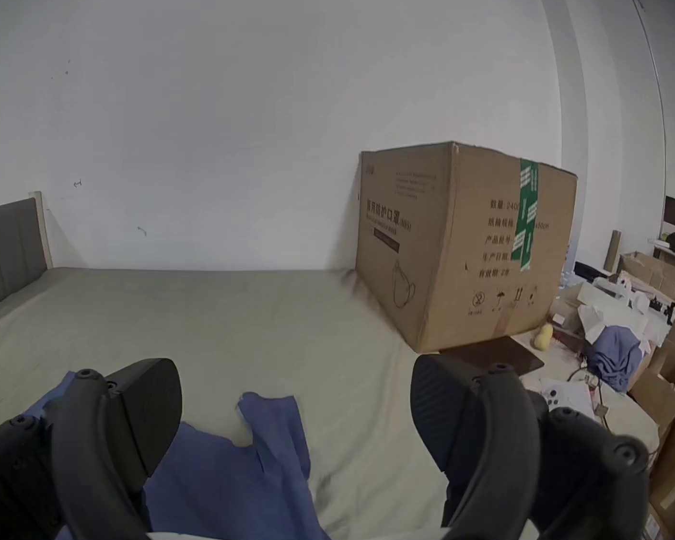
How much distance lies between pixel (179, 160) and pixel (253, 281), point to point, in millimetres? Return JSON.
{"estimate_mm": 563}
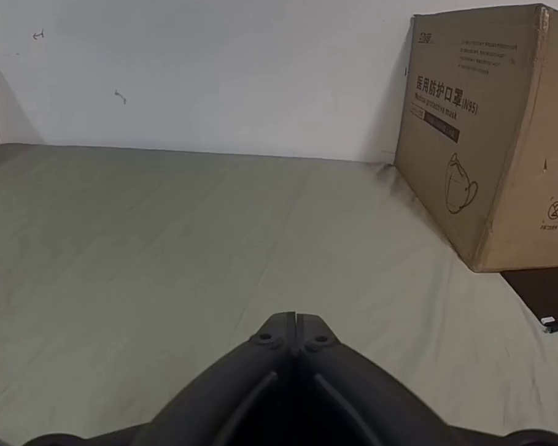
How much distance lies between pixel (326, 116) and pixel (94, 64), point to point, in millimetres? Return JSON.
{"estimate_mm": 788}
